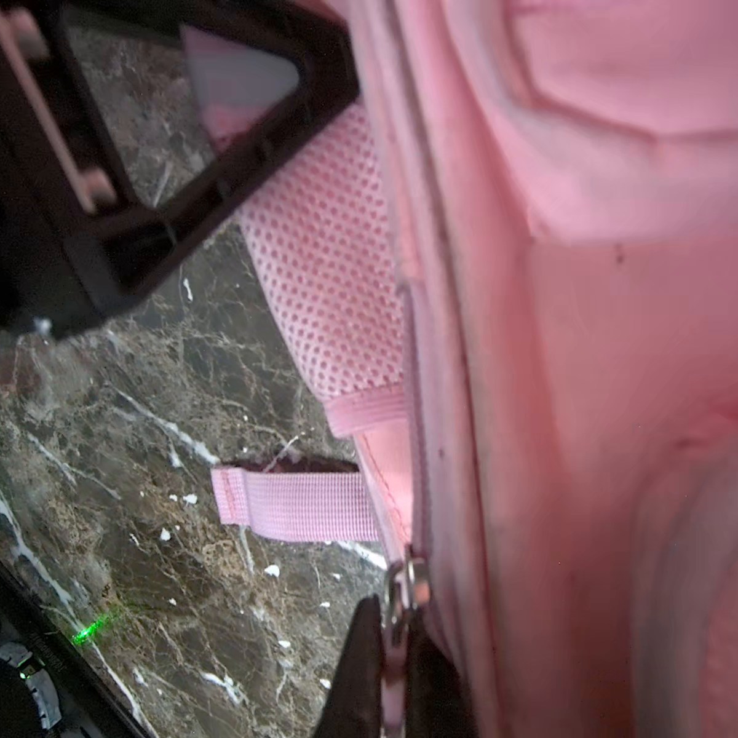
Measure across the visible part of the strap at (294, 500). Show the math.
Actual size ≈ 2.9 cm
Edge pixels: (293, 542), (296, 473)
Apparent size = √((296 − 293)² + (542 − 473)²) = 69 px
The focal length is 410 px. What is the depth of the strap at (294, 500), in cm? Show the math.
Depth = focal length × actual size ÷ apparent size = 410 × 2.9 ÷ 69 = 17.2 cm
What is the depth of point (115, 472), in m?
0.228
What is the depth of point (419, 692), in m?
0.063
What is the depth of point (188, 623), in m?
0.225
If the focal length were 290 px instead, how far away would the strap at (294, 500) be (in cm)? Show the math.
Depth = focal length × actual size ÷ apparent size = 290 × 2.9 ÷ 69 = 12.2 cm
